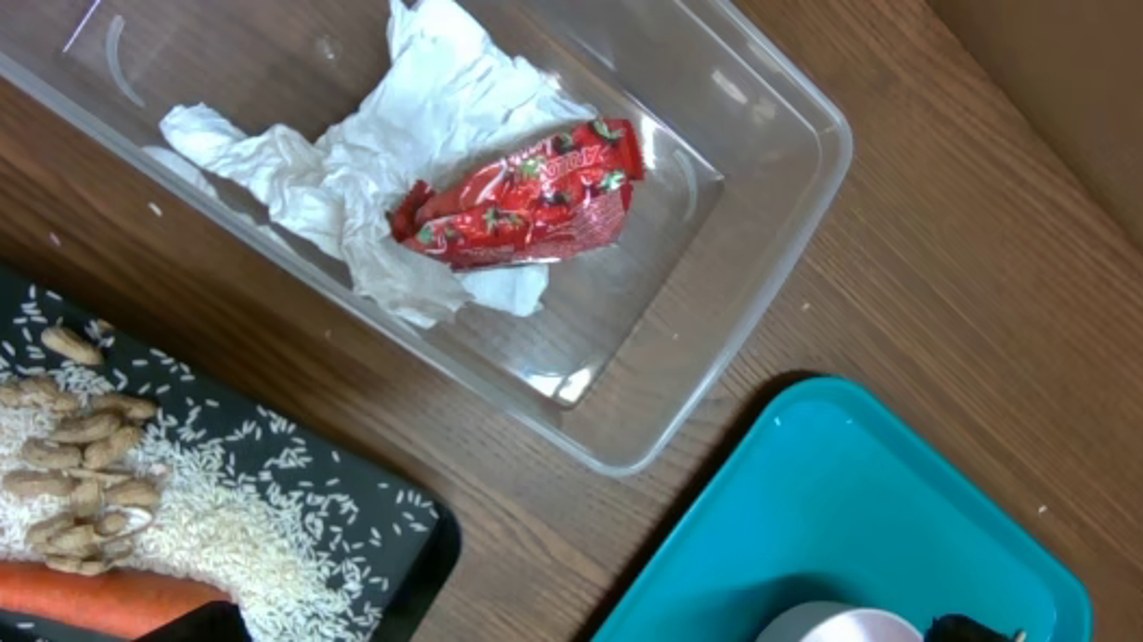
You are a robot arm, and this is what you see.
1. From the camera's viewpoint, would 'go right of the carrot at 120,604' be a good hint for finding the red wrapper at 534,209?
Yes.
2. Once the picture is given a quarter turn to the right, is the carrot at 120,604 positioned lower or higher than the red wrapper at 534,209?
Higher.
